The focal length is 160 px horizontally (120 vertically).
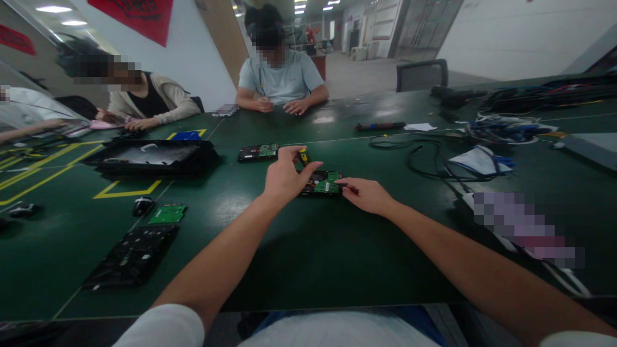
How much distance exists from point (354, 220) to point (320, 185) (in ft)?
0.45

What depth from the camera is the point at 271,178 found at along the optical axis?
0.921 ft

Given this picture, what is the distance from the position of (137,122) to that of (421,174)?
1.41 meters

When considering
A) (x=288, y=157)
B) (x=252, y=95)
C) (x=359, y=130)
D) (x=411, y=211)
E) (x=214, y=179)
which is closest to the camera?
(x=288, y=157)

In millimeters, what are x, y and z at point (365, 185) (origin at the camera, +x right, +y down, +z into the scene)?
(126, 34, 358)

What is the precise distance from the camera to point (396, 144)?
57.6 cm

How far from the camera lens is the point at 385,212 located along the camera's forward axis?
1.058 feet

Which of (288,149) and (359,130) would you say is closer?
(288,149)

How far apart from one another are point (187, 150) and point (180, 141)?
0.308 feet

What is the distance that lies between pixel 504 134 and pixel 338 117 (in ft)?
1.89

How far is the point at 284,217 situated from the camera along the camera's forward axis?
14.86 inches

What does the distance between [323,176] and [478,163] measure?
428 millimetres

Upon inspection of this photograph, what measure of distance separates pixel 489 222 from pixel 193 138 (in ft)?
3.24

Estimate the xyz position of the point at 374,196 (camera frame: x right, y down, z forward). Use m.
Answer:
(0.139, 0.063, 0.341)

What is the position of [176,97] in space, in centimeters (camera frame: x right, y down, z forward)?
(-83.2, -63.7, 98.8)

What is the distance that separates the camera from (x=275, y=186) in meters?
0.27

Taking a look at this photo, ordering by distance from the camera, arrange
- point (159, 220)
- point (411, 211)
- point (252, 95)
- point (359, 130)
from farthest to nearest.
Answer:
1. point (252, 95)
2. point (359, 130)
3. point (159, 220)
4. point (411, 211)

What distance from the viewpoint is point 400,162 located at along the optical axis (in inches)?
19.57

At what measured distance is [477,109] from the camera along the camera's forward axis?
0.76 meters

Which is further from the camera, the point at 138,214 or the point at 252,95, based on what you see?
the point at 252,95

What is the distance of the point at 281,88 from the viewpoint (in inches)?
42.27

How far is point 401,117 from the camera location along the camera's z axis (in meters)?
0.76

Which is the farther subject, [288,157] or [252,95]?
[252,95]
